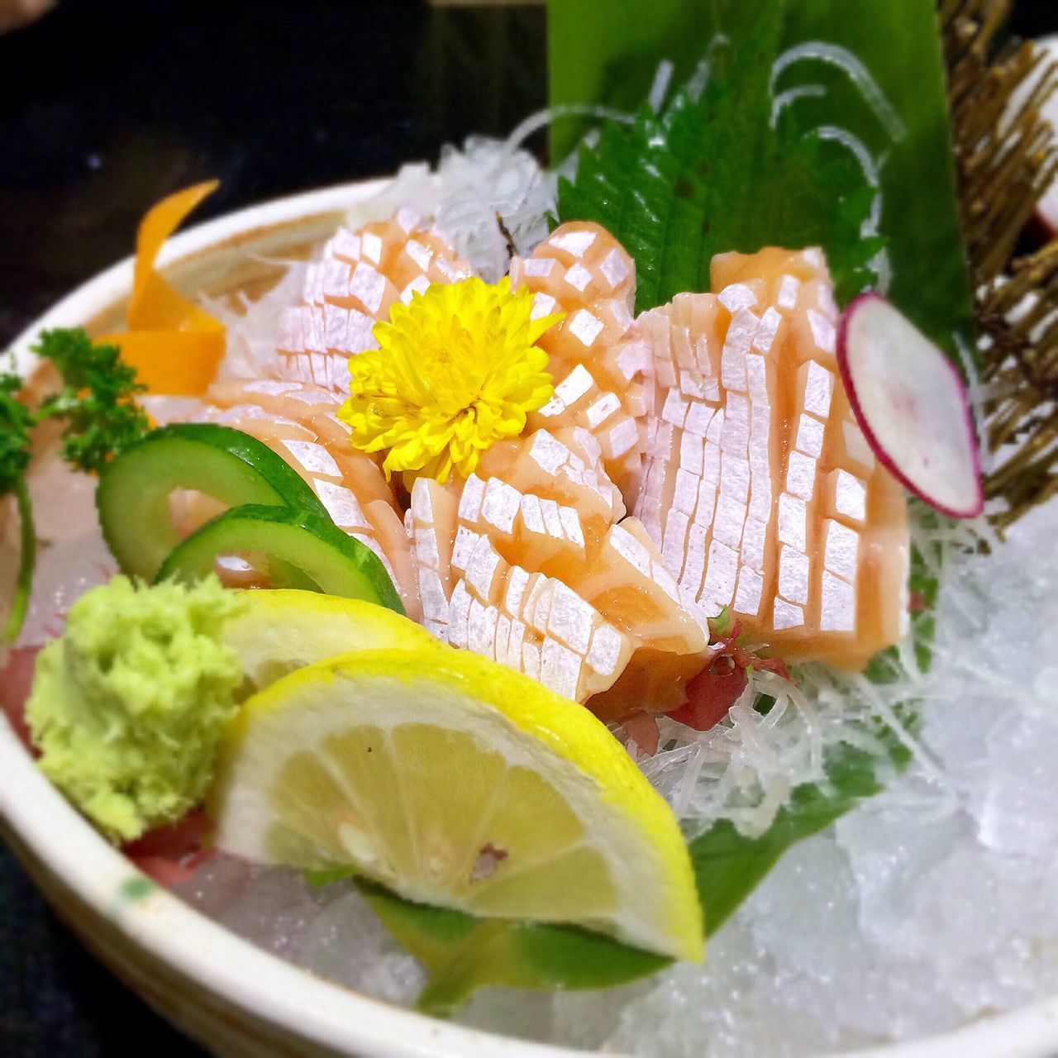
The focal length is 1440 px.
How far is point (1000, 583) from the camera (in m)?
0.229
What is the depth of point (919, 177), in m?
0.235
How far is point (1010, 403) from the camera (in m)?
0.234
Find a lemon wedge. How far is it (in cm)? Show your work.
Position in the image: (458, 797)
Edge pixels: (230, 729), (691, 869)
Span in pixels = √((691 - 230)² + (869 - 729)²) = 482 px
Actual span ≈ 5.6 cm
Depth = focal length · actual span / span in pixels = 1440 · 5.6 / 482 = 16.7 cm
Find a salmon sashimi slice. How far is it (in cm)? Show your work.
Position in the image: (769, 464)
Edge pixels: (715, 258), (830, 661)
Span in pixels = √((830 - 715)² + (661 - 258)²) = 419 px
Actual span ≈ 5.7 cm
Depth = focal length · actual span / span in pixels = 1440 · 5.7 / 419 = 19.6 cm
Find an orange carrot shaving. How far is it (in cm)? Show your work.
Position in the image: (167, 313)
Edge pixels: (163, 199), (172, 393)
Span in pixels = √((172 - 163)² + (393 - 199)²) = 194 px
Actual span ≈ 3.3 cm
Depth = focal length · actual span / span in pixels = 1440 · 3.3 / 194 = 24.5 cm
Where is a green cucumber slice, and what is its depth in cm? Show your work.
Position in the image: (286, 550)
Edge pixels: (188, 537), (388, 574)
Span in pixels = √((388 - 188)² + (574 - 537)²) = 203 px
Actual span ≈ 2.6 cm
Depth = focal length · actual span / span in pixels = 1440 · 2.6 / 203 = 18.4 cm
